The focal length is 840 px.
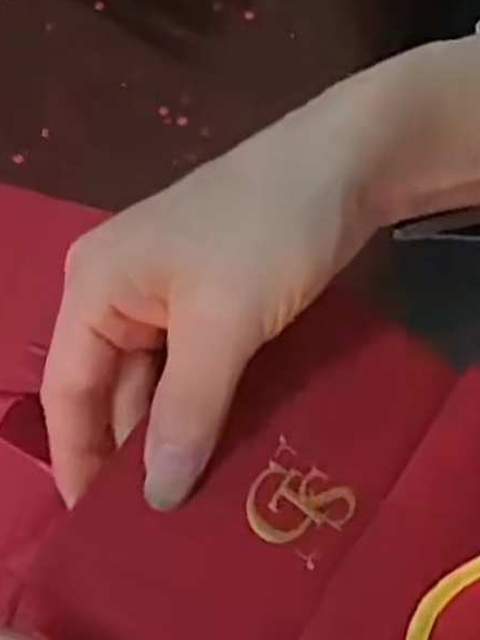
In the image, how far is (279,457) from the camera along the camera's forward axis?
0.802 feet

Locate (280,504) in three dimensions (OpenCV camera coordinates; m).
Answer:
(0.012, 0.053, 0.242)

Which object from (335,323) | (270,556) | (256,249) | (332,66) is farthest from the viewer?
(332,66)

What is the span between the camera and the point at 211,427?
225 mm

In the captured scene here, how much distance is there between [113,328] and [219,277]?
3.1cm

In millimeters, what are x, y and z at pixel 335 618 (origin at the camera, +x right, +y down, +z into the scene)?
(27, 85, 240)

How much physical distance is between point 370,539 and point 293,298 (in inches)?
3.11

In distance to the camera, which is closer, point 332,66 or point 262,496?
point 262,496

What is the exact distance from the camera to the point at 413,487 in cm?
25.2

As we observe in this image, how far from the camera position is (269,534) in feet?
0.786

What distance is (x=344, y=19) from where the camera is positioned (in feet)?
1.431

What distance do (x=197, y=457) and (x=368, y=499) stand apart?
0.056 meters

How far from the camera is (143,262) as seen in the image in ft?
0.712

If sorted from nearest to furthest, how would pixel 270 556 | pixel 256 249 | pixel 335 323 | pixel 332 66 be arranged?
pixel 256 249
pixel 270 556
pixel 335 323
pixel 332 66

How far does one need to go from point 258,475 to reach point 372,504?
1.43 inches

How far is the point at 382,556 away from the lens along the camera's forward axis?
246 mm

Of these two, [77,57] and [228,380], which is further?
[77,57]

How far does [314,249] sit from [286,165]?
0.075 feet

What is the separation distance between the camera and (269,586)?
23.8cm

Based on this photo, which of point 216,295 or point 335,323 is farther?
point 335,323

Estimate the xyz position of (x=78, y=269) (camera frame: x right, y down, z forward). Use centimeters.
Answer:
(-4.3, -1.3, 22.4)

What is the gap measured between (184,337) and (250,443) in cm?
4.2

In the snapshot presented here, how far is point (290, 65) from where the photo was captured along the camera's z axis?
1.416 ft
